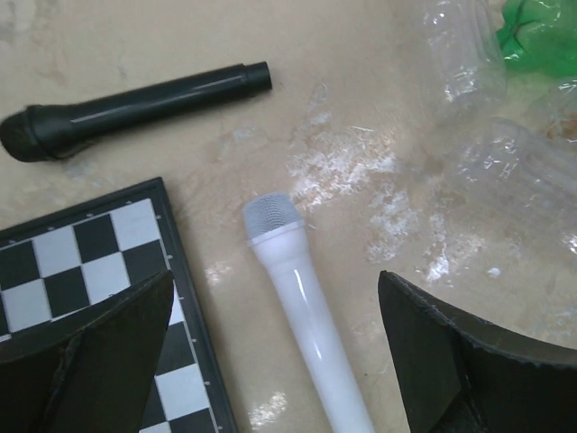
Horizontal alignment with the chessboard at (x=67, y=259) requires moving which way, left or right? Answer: left
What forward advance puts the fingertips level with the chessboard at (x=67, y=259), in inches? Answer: approximately 3.6 inches
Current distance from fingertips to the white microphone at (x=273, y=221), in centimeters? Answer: approximately 12.0 centimeters
